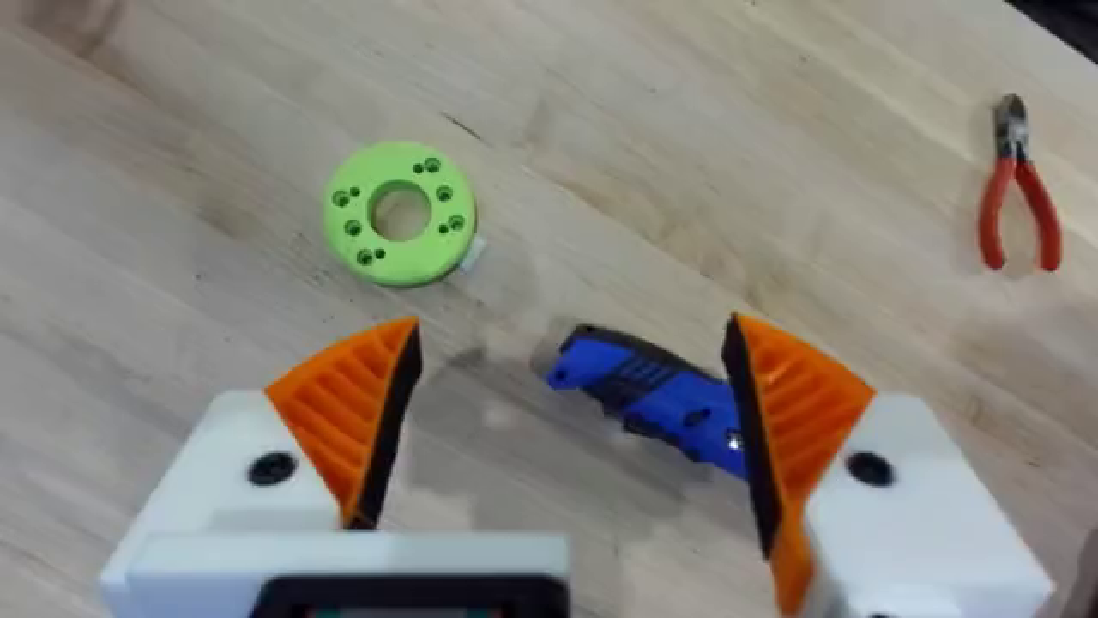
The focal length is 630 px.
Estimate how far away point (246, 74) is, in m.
0.39
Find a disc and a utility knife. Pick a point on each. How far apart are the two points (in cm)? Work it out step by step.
Disc: at (400, 213), depth ≈ 39.4 cm
Utility knife: at (644, 393), depth ≈ 36.9 cm
Gap in the image plane ≈ 18.5 cm
Depth gap = 39.4 - 36.9 = 2.5 cm
Total distance = √(gap in the image plane² + depth gap²) = √(18.5² + 2.5²) = 18.7 cm
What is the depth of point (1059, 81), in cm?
48.3
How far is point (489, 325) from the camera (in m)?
0.40
